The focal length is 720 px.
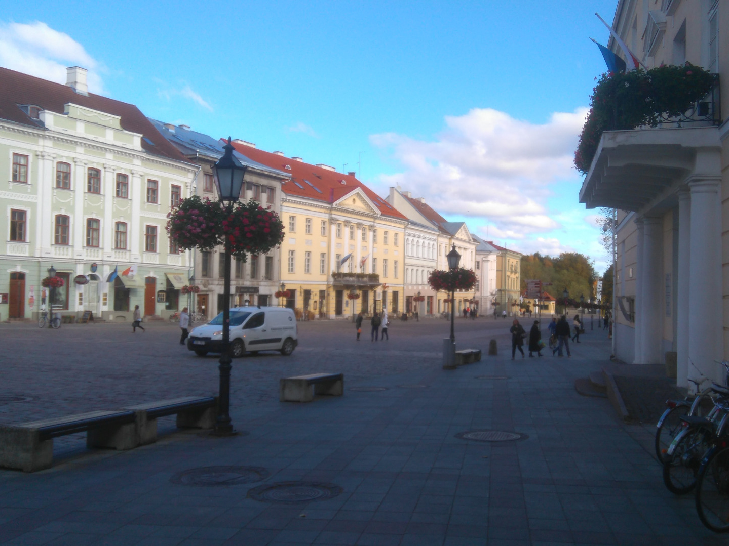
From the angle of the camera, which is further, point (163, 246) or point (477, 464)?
point (163, 246)

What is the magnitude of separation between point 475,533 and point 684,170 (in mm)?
7586

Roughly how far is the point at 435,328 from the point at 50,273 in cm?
3028

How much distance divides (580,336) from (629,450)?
45.5 m

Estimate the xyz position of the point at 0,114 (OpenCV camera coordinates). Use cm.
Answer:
(-2115, -927, 4297)

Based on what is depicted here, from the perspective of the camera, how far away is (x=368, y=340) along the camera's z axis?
1528 inches

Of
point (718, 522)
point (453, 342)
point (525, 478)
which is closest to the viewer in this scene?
point (718, 522)

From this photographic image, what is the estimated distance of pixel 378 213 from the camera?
78.1 m

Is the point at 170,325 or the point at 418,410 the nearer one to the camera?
the point at 418,410

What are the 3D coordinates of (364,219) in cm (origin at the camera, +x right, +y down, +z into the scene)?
(3, -571, 7624)

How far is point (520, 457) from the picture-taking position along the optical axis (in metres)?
8.39

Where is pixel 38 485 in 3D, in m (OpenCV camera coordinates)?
(-3.14, 2.05, 7.10)

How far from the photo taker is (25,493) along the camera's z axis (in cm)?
675

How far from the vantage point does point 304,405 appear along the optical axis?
13065mm

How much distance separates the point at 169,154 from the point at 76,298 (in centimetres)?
1369

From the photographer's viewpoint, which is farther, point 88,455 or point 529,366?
point 529,366

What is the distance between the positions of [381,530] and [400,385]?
36.1 feet

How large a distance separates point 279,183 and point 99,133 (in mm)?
18311

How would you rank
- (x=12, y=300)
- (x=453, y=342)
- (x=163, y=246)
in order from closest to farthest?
(x=453, y=342)
(x=12, y=300)
(x=163, y=246)

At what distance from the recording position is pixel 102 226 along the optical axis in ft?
161

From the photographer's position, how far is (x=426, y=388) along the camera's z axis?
16.0 meters

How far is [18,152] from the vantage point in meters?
43.6

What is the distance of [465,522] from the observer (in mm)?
5799
